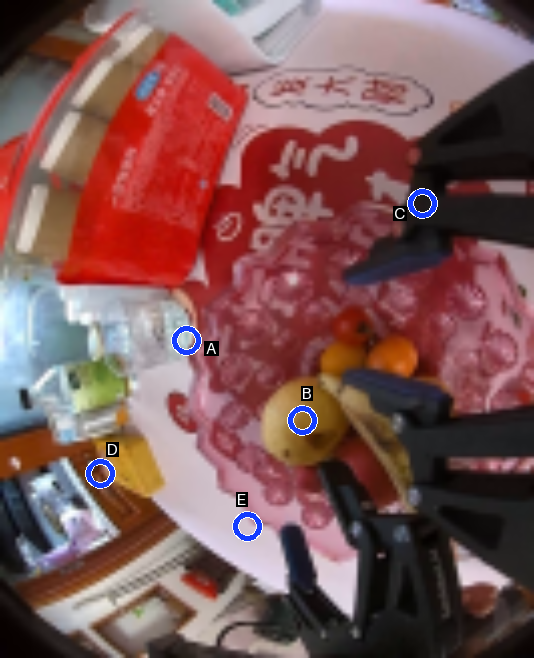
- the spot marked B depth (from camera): 6.4 inches
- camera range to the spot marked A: 11.0 inches
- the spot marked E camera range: 11.0 inches
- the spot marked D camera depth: 36.0 inches
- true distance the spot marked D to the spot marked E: 48.6 inches
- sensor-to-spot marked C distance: 2.4 inches
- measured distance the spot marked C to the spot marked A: 10.8 inches
